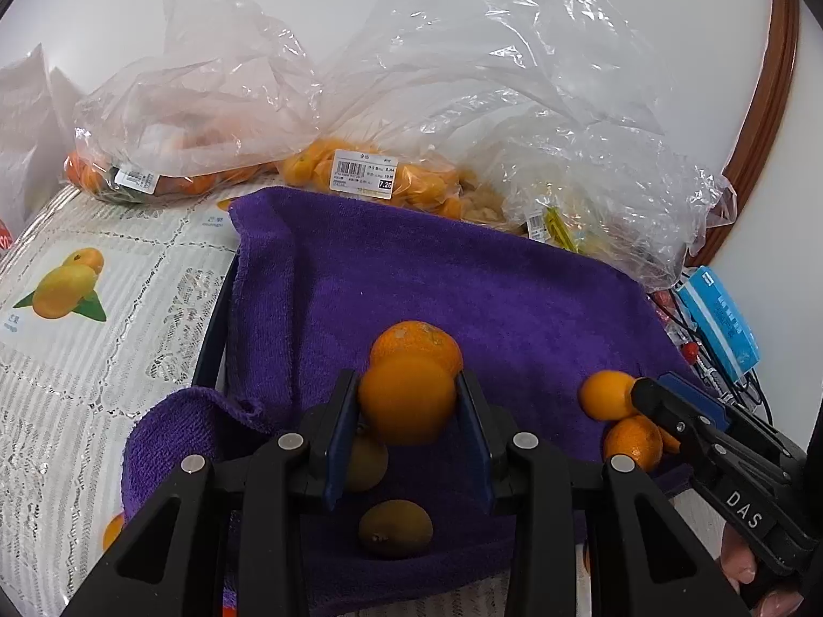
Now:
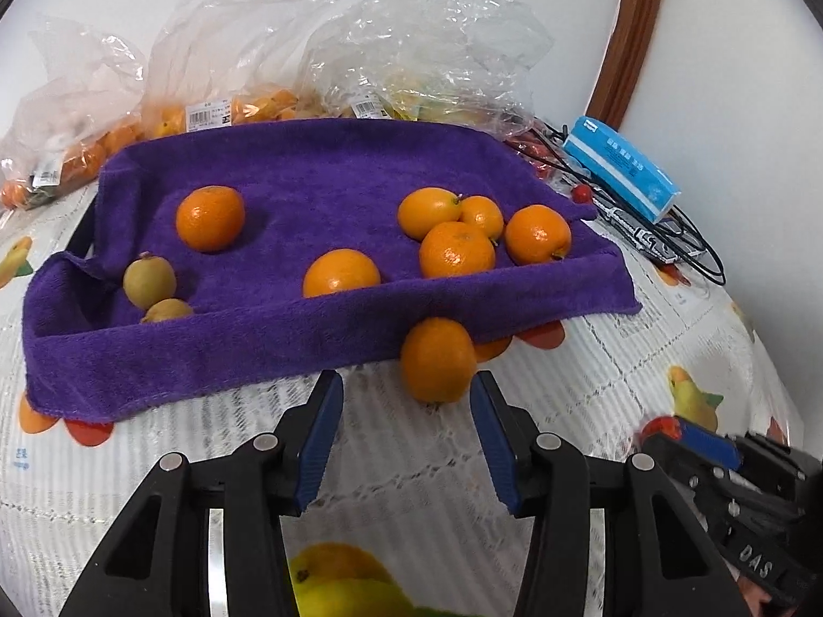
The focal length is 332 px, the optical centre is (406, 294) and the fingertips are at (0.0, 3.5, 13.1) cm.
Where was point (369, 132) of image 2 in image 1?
[544, 260]
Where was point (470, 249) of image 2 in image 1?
[651, 452]
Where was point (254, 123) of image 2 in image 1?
[431, 214]
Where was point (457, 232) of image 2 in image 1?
[649, 433]
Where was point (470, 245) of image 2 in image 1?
[654, 446]
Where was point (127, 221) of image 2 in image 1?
[279, 321]
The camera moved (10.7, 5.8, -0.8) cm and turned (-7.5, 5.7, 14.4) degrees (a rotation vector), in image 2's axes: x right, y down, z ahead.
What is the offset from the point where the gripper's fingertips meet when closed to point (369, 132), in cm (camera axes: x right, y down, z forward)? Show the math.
In image 1: (544, 260)
Lens distortion: too large to triangulate
Depth ≈ 26.7 cm
Right of the camera ≈ -3.3 cm
Down from the camera ≈ -14.3 cm
From the fingertips = (right, down, depth) - fingertips = (-3.3, -14.3, 26.7) - (0.0, 3.5, 13.1) = (-3.3, -17.8, 13.6) cm
Would the fingertips close on that exact spot? no
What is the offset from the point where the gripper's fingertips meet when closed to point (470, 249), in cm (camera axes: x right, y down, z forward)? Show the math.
In image 1: (651, 452)
Lens distortion: too large to triangulate
Depth ≈ 16.3 cm
Right of the camera = (x - centre x) × depth / focal length = (470 - 406) × 16.3 / 332 = 3.1 cm
Down from the camera = (y - centre y) × depth / focal length = (249 - 294) × 16.3 / 332 = -2.2 cm
From the fingertips = (right, down, depth) - fingertips = (3.1, -2.2, 16.3) - (0.0, 3.5, 13.1) = (3.1, -5.7, 3.2) cm
Would the fingertips close on that exact spot? no
